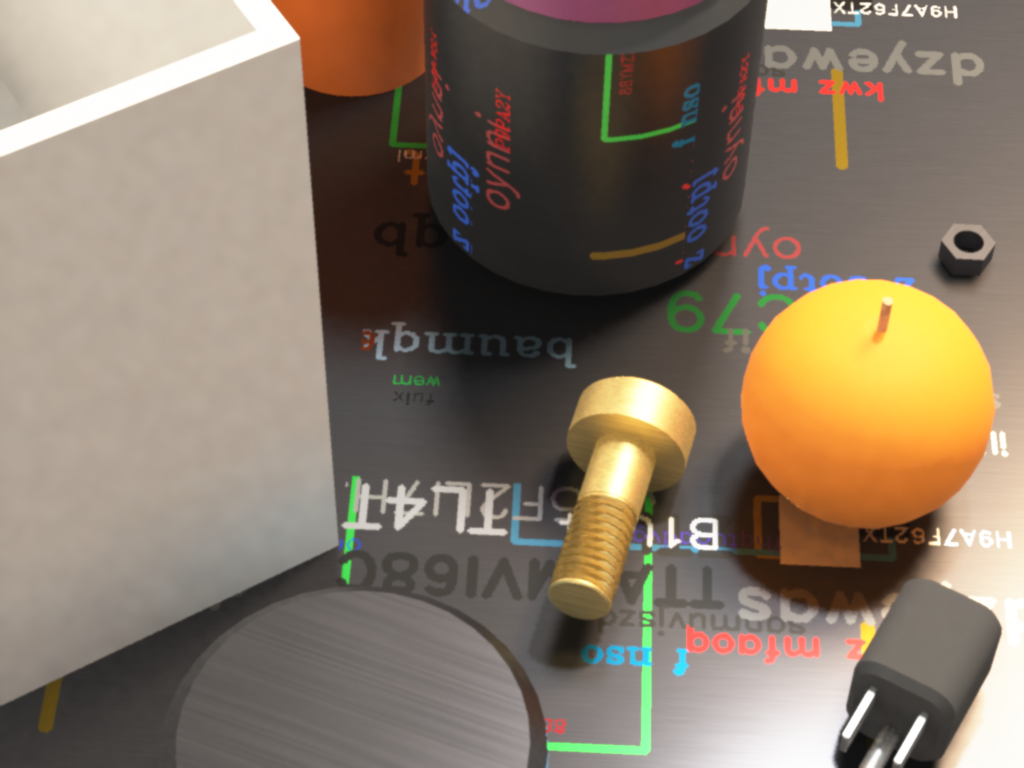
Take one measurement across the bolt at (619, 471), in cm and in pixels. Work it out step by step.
Actual size ≈ 6.2 cm
Edges: (576, 617), (647, 380)
Size in the image = √((647 - 576)² + (617 - 380)²) = 247 px
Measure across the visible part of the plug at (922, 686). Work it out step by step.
Actual size ≈ 2.7 cm
Edges: (863, 653), (967, 711)
Size in the image = √((967 - 863)² + (711 - 653)²) = 119 px
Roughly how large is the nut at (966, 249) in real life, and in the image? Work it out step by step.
Actual size ≈ 1.4 cm
Edges: (940, 247), (993, 252)
Size in the image = √((993 - 940)² + (252 - 247)²) = 53 px
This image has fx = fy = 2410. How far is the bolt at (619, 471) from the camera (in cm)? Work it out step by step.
Depth = focal length × actual size / size in the image = 2410 × 6.2 / 247 = 60.5 cm
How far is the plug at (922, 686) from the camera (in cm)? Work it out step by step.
Depth = focal length × actual size / size in the image = 2410 × 2.7 / 119 = 54.7 cm
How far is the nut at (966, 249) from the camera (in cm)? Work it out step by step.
Depth = focal length × actual size / size in the image = 2410 × 1.4 / 53 = 63.7 cm
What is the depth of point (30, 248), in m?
0.468
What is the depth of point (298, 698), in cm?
53.1
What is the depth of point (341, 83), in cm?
69.5
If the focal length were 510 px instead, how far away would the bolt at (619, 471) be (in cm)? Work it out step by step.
Depth = focal length × actual size / size in the image = 510 × 6.2 / 247 = 12.8 cm
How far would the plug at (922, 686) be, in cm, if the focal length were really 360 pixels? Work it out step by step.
Depth = focal length × actual size / size in the image = 360 × 2.7 / 119 = 8.2 cm
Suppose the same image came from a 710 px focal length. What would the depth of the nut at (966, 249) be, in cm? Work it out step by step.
Depth = focal length × actual size / size in the image = 710 × 1.4 / 53 = 18.8 cm
